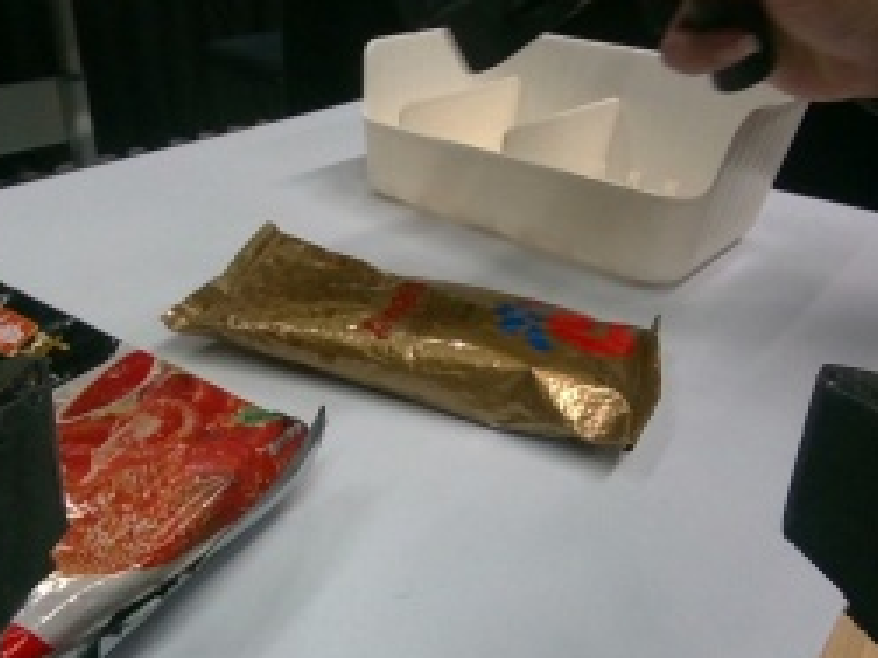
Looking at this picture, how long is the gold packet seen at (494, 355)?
193 mm end to end.
